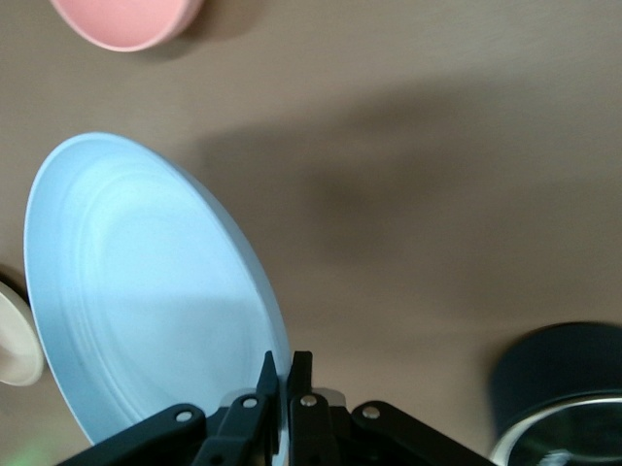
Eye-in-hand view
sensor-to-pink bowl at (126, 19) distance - 31.4 cm
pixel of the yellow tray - Not visible
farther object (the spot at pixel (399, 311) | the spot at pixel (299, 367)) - The spot at pixel (399, 311)
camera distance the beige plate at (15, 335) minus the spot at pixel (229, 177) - 17.5 cm
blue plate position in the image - (137, 302)
